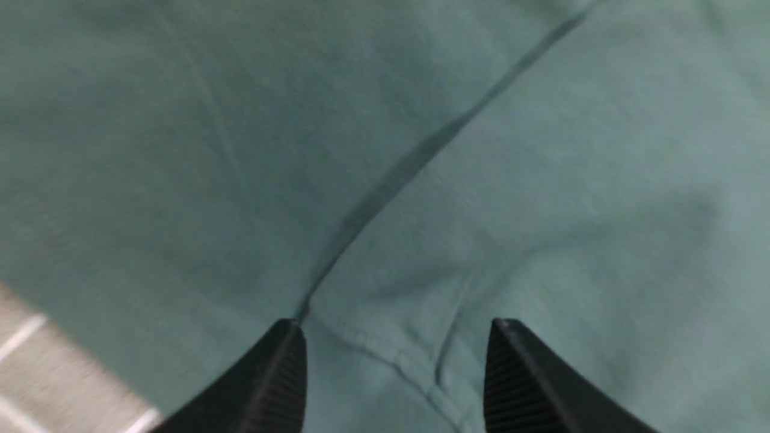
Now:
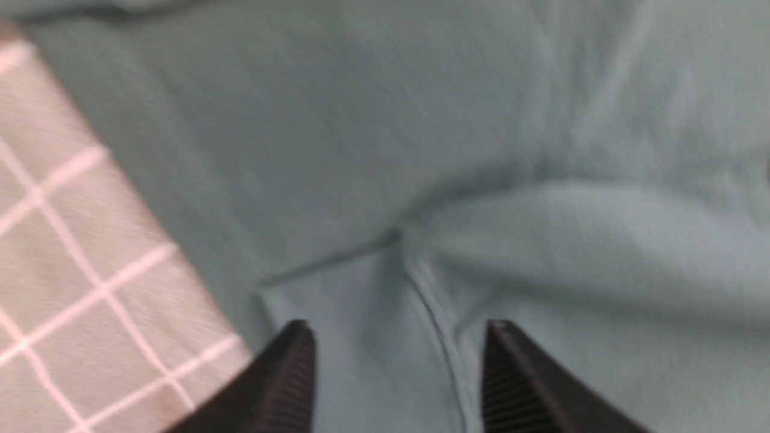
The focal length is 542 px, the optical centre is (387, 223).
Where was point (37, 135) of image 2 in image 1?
out of view
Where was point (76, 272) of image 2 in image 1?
out of view
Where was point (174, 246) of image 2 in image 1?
out of view
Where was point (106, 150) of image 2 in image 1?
out of view
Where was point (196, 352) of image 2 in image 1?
out of view
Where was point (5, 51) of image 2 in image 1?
out of view
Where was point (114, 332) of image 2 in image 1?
out of view
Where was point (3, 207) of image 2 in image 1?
out of view
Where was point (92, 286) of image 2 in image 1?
out of view
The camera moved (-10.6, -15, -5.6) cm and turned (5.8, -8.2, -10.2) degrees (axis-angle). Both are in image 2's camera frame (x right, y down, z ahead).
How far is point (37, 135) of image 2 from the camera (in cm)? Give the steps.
Match in image 1: out of view, so can't triangulate
Depth ≈ 18.9 cm
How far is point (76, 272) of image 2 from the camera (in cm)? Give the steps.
Match in image 1: out of view, so can't triangulate
Depth ≈ 20.1 cm
